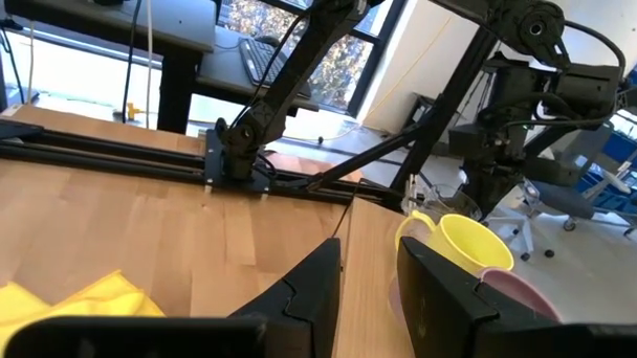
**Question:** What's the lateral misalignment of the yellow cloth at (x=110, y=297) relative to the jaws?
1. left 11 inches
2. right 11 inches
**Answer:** 1

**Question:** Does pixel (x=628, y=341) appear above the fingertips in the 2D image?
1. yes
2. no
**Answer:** 2

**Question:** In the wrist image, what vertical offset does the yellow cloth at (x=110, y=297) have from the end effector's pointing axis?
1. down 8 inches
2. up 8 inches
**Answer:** 1

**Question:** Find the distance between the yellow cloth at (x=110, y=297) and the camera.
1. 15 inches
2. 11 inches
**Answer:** 1

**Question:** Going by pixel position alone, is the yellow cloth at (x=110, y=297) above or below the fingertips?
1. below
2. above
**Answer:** 1

